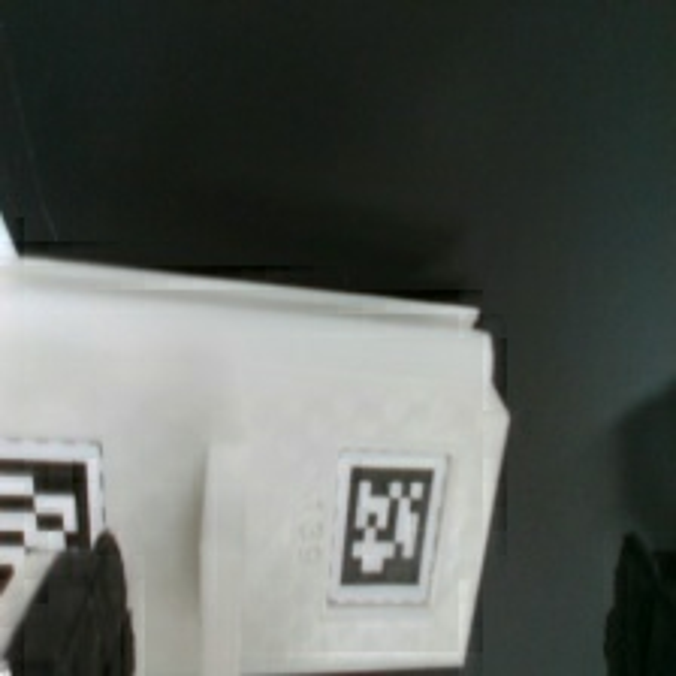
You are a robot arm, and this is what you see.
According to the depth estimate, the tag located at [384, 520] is 109 mm from the camera.
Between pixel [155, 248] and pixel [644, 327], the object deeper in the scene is pixel [644, 327].
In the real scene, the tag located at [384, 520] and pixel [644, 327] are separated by 75 mm, point to point.
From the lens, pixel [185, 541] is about 102 mm away.
